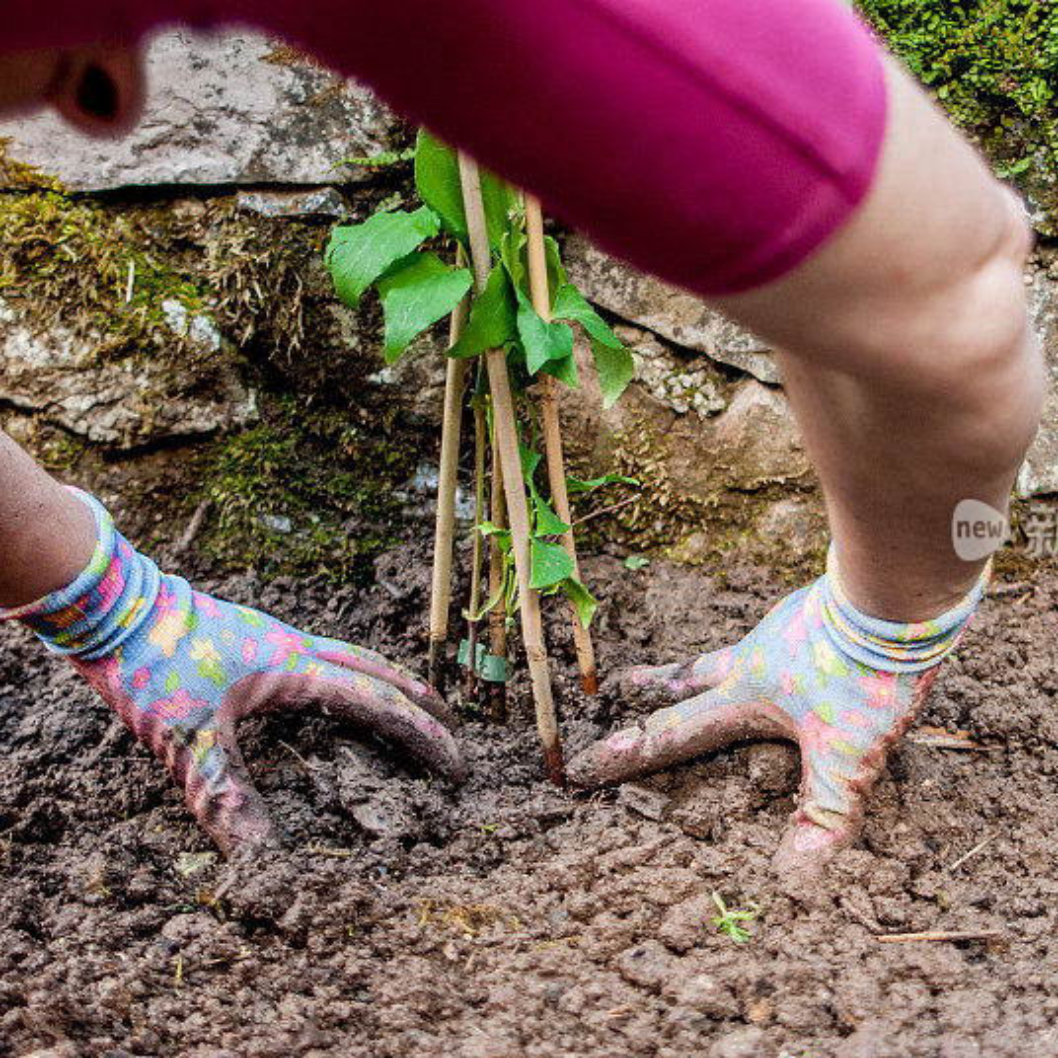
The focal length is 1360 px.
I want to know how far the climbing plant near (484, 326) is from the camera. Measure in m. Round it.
0.56 metres
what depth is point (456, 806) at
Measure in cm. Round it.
62 centimetres
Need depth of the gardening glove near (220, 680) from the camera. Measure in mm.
592 millimetres
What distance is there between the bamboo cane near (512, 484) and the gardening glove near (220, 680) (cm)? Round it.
15 centimetres
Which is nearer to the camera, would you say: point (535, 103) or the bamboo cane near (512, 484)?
Point (535, 103)
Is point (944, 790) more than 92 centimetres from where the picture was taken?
Nope
